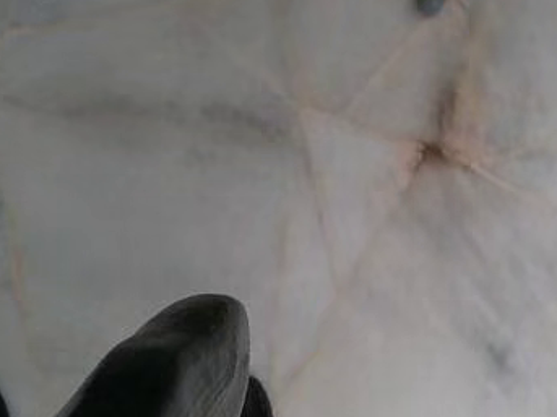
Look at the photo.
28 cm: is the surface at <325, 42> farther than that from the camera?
yes
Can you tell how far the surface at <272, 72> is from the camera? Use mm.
It's 674 mm away.
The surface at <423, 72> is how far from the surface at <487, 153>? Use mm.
The distance is about 104 mm.
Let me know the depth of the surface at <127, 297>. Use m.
The depth is 0.662 m.
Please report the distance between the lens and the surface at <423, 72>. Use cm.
I'd say 65.7 cm.
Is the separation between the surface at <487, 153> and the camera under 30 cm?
no
